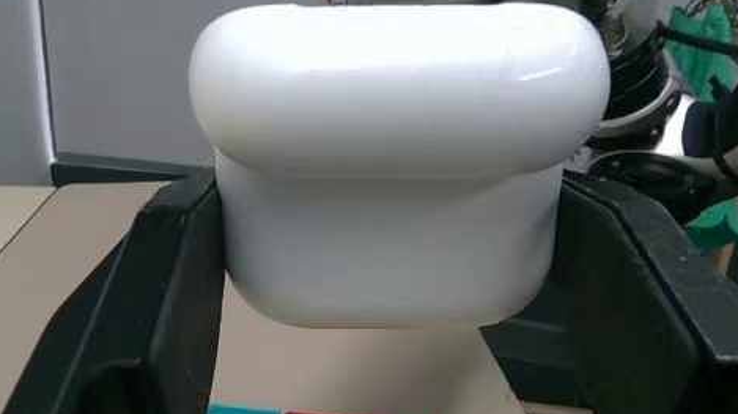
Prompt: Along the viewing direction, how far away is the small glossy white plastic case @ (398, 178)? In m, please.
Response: 0.082 m

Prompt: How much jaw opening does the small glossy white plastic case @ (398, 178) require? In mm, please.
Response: 46 mm

